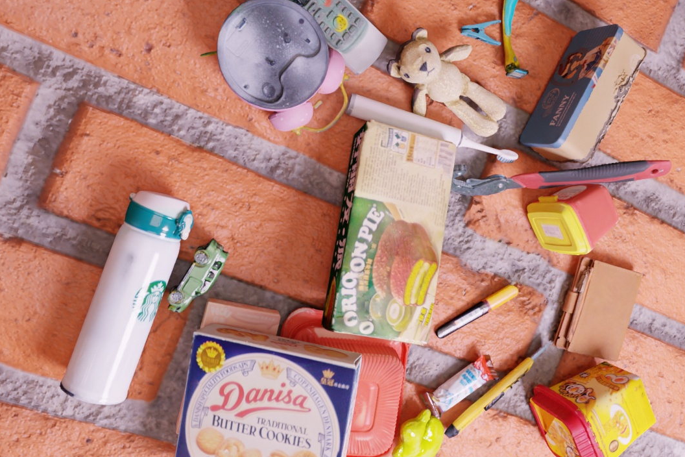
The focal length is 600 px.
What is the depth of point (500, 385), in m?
0.79
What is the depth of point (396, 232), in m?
0.65
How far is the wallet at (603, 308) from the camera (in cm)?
82.3
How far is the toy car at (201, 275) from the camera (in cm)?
66.0
